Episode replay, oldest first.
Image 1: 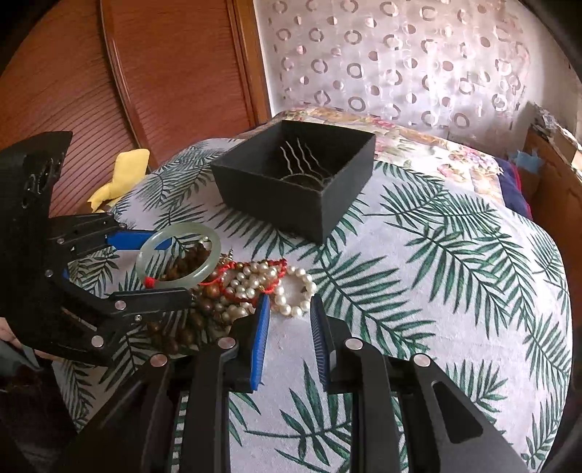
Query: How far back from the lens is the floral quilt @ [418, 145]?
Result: 891 millimetres
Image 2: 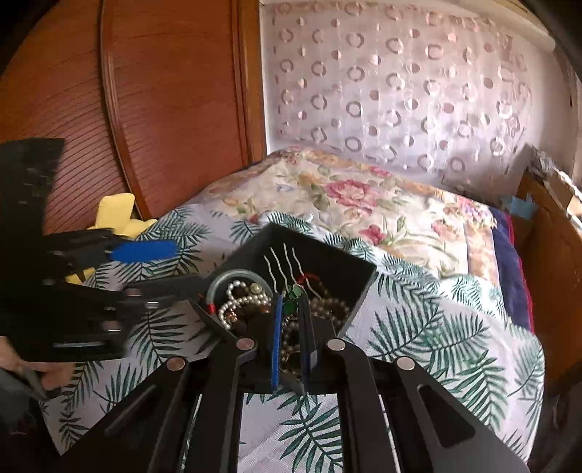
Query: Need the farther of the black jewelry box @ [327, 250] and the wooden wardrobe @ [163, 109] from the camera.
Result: the wooden wardrobe
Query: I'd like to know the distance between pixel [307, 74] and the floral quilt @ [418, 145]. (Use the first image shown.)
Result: 1370 millimetres
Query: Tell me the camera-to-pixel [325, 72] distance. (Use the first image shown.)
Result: 1527 millimetres
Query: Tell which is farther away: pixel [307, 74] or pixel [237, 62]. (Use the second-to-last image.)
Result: pixel [307, 74]
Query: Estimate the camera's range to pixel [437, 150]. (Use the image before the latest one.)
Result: 857 millimetres
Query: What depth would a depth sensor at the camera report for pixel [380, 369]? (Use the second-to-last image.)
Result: 62 millimetres
